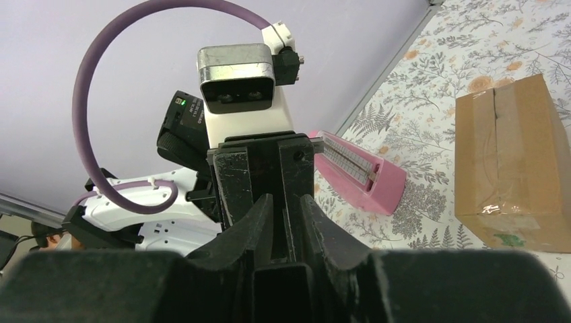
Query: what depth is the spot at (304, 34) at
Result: Around 0.727 m.
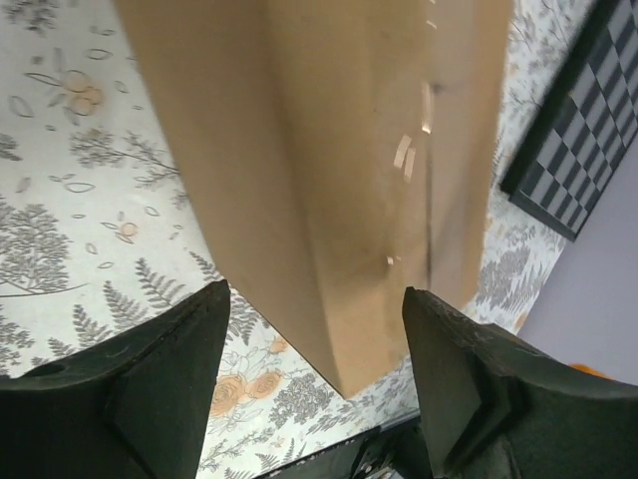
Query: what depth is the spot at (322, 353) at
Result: Around 0.175 m.
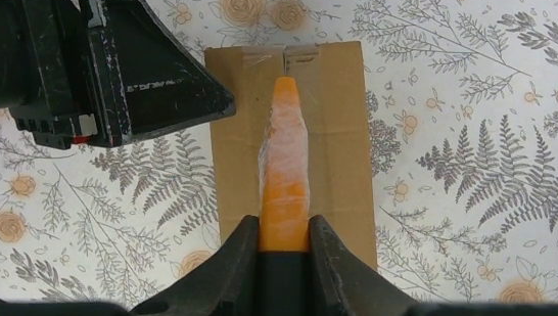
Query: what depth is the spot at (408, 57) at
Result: Around 0.387 m.
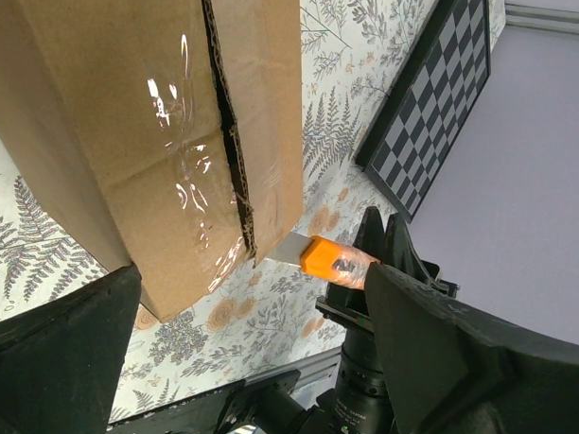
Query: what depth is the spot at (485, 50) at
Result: Around 0.699 m.
